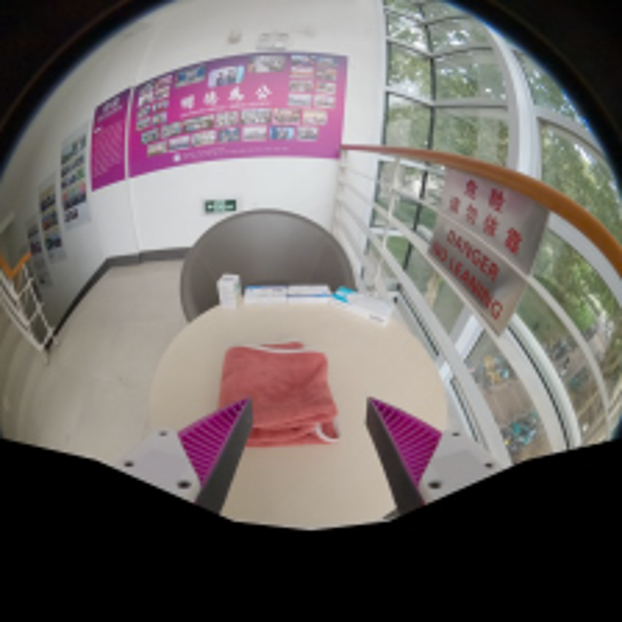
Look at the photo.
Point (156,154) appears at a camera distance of 1.65 m.
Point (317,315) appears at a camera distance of 0.59 m.
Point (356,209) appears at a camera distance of 2.26 m.
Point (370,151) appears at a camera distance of 1.15 m.
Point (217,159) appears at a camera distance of 1.83 m.
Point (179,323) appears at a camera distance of 1.60 m.
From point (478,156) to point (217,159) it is 2.32 m.
